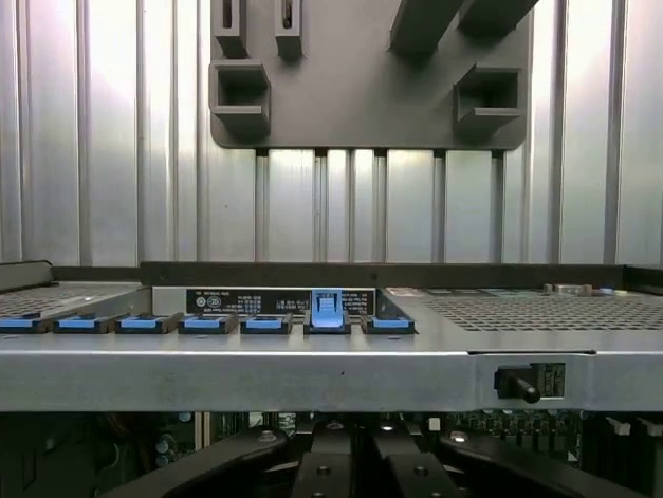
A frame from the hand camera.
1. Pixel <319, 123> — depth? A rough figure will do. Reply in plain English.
28 centimetres, roughly.
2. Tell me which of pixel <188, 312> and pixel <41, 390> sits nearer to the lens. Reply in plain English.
Pixel <41, 390> is closest.
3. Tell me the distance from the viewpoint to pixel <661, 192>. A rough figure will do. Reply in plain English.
Estimated at 29 centimetres.
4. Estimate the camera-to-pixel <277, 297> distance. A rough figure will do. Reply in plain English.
27 centimetres or so.
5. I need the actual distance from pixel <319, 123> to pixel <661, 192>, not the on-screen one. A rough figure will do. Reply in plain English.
They're about 24 centimetres apart.
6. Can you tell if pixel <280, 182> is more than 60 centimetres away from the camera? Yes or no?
No
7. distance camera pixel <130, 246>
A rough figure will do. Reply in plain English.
Approximately 28 centimetres.
